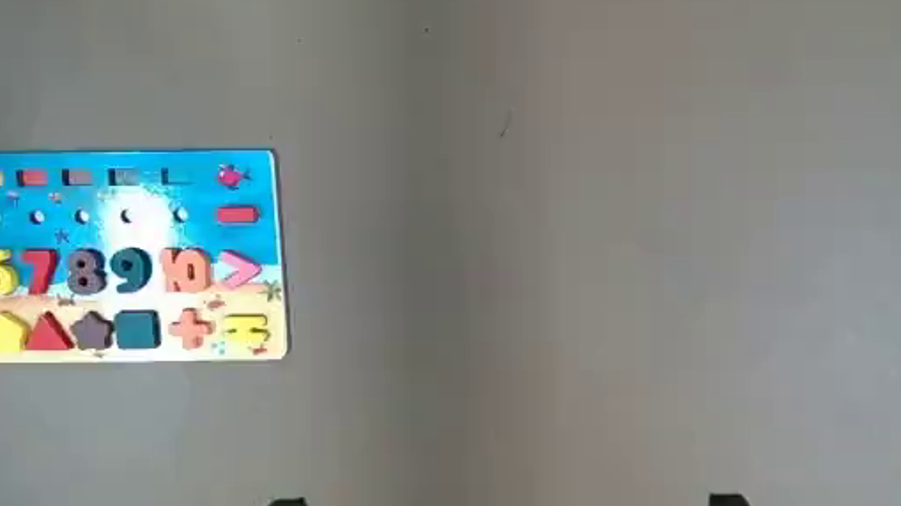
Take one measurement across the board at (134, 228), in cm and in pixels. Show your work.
Real span ~ 18.0 cm
Opposite edges: (133, 150), (136, 359)
Span in pixels = sqrt((136 - 133)**2 + (359 - 150)**2) = 209 px
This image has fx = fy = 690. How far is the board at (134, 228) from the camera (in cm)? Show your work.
Depth = focal length * real span / span in pixels = 690 * 18.0 / 209 = 59.4 cm
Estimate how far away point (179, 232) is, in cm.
57.4
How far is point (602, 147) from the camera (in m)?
0.56
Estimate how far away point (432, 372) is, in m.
0.59
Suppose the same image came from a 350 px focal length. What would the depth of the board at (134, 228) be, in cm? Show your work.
Depth = focal length * real span / span in pixels = 350 * 18.0 / 209 = 30.1 cm
